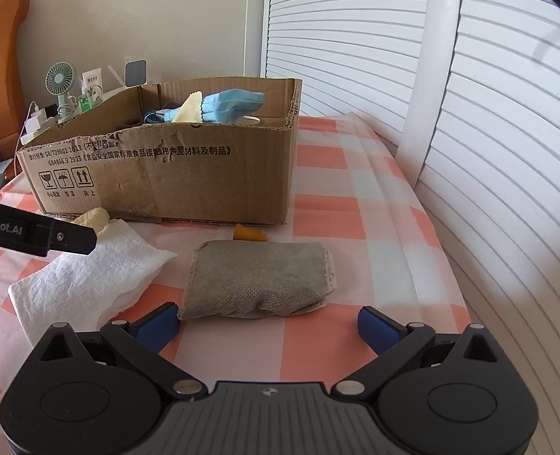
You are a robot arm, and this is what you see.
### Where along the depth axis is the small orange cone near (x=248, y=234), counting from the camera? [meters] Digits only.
0.187

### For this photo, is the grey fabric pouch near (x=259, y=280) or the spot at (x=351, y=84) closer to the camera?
grey fabric pouch near (x=259, y=280)

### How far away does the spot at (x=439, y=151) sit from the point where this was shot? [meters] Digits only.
0.275

